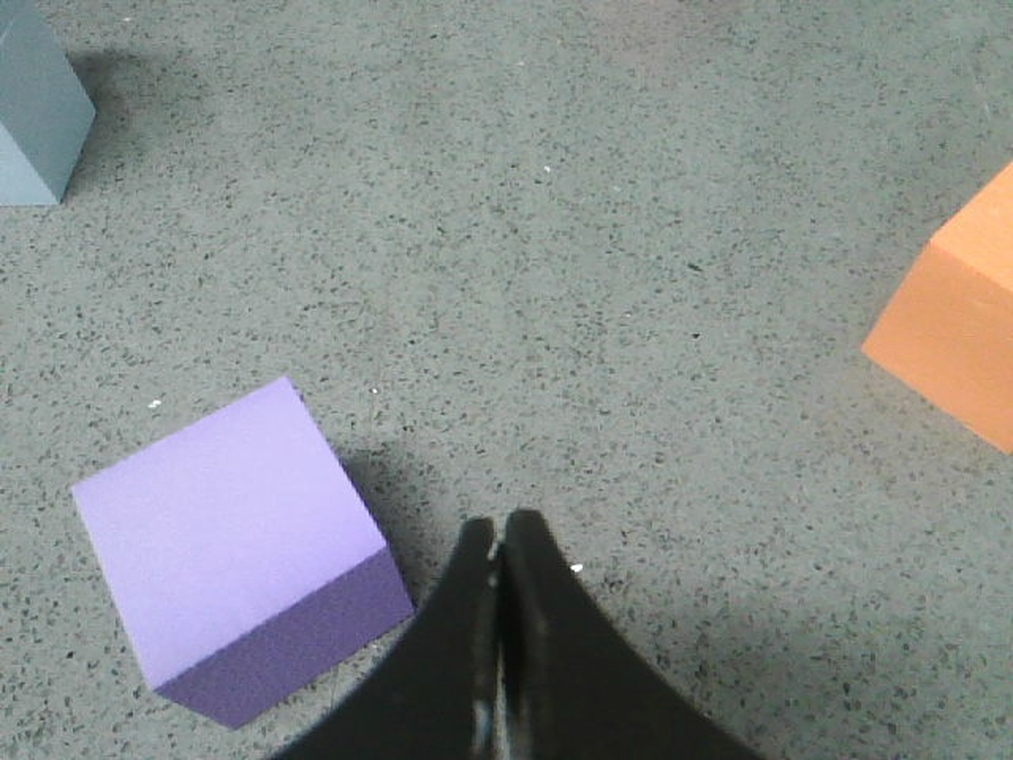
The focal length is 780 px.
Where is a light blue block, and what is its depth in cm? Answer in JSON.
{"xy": [48, 111], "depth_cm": 33.1}
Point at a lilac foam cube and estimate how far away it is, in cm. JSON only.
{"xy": [250, 570], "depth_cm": 19.0}
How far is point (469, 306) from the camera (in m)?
0.306
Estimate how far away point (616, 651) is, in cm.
7.9
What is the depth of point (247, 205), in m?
0.336
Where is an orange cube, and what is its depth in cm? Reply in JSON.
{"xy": [940, 333], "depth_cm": 25.9}
